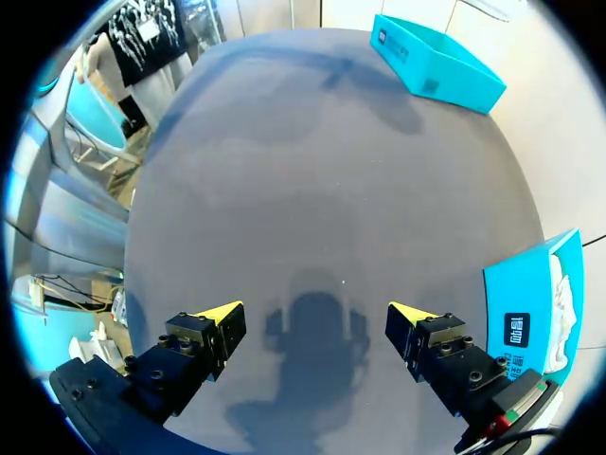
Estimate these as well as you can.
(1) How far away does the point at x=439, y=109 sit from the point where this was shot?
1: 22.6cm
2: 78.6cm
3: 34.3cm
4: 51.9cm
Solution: 3
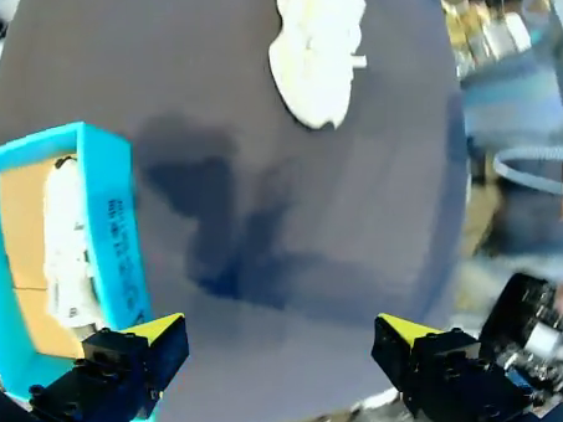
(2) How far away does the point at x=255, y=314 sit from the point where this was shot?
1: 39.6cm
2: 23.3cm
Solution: 1
